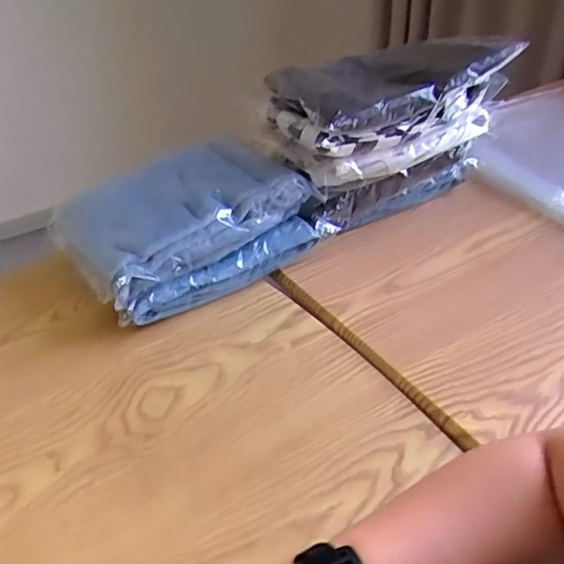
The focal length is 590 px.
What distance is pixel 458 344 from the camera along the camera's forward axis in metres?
0.609

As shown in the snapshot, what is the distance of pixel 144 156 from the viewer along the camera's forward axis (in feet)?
4.621

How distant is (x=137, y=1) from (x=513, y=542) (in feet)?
2.761

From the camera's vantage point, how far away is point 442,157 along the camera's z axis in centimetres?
77.9

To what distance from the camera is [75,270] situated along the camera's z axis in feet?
2.249

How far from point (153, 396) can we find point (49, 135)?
1.018 metres

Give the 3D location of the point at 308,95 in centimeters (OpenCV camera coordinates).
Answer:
(3.2, -22.4, 71.1)

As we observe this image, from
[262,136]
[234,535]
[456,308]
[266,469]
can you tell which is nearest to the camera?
[234,535]

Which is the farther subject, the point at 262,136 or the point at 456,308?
the point at 262,136

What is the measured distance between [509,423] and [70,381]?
16.39 inches

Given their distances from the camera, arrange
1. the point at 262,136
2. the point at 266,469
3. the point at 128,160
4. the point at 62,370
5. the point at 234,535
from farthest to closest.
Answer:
1. the point at 128,160
2. the point at 262,136
3. the point at 62,370
4. the point at 266,469
5. the point at 234,535

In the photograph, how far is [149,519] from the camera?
46.5 centimetres

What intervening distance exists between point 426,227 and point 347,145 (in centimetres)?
18.8

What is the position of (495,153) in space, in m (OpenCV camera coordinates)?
(0.316, -0.190, 0.875)

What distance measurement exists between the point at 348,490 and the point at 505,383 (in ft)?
0.637

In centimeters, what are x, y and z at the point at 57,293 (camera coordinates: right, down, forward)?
(-25.8, 1.4, 68.0)

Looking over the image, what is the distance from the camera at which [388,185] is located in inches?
30.06

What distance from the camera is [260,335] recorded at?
635mm

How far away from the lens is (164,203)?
0.660 m

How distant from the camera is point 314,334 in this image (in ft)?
2.074

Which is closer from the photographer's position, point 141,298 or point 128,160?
point 141,298

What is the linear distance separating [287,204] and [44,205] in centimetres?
119.6

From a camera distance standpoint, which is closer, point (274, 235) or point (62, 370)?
point (62, 370)
